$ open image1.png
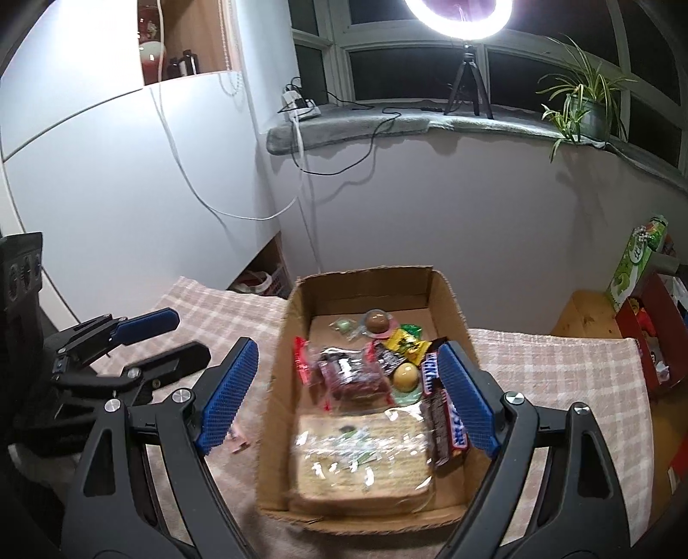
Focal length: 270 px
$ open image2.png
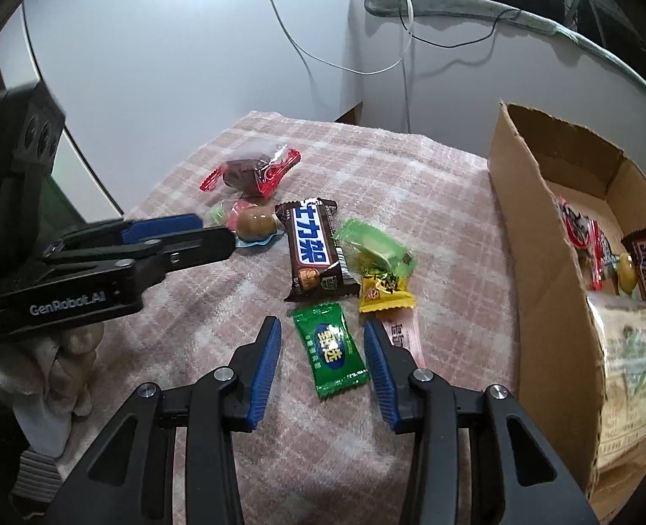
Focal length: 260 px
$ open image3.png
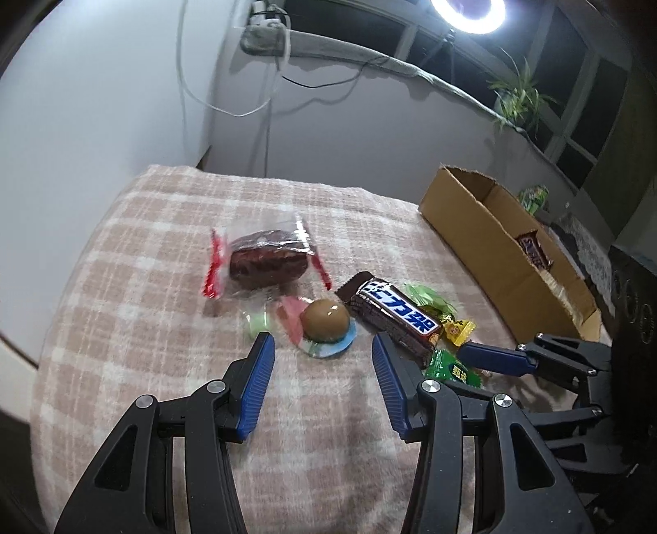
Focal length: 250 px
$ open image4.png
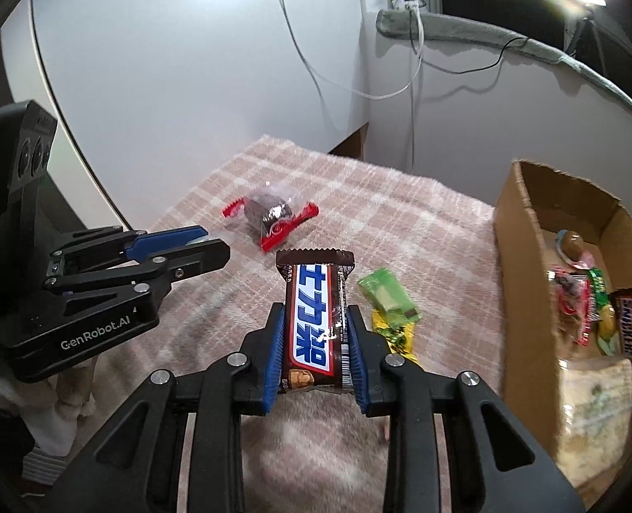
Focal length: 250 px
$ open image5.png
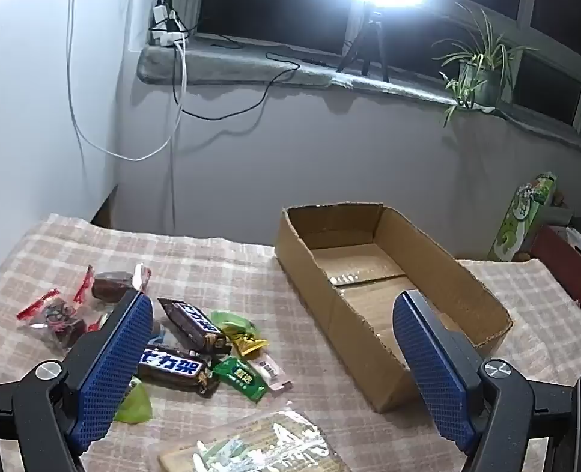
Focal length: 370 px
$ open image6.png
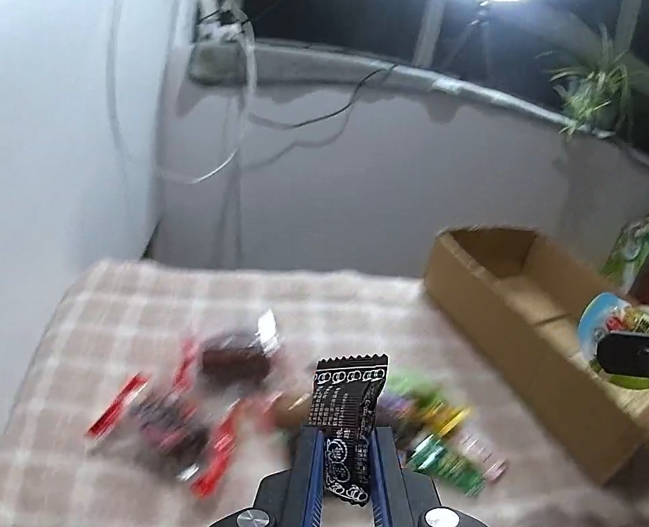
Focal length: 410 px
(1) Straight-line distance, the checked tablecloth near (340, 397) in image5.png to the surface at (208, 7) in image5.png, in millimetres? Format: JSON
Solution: {"answer_mm": 1524}
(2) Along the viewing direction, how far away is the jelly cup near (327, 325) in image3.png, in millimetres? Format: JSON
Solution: {"answer_mm": 142}
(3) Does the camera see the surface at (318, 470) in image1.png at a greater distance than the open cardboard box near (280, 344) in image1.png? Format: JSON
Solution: {"answer": false}
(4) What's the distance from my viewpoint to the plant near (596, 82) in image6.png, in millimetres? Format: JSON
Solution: {"answer_mm": 694}
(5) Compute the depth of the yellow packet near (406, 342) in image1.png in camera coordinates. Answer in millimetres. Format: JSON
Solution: {"answer_mm": 273}
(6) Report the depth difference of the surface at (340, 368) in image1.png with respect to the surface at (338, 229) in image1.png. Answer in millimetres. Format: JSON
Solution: {"answer_mm": -544}
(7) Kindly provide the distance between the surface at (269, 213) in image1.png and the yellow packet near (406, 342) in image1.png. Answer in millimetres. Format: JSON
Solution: {"answer_mm": 640}
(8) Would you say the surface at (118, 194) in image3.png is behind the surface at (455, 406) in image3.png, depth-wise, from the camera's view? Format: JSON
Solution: {"answer": true}
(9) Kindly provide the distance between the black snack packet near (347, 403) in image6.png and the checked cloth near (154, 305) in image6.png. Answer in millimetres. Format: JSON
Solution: {"answer_mm": 241}
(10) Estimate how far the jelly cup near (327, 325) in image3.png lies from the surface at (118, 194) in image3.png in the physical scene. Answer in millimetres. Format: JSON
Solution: {"answer_mm": 247}
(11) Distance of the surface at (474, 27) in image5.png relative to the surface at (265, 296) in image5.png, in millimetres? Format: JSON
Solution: {"answer_mm": 1715}
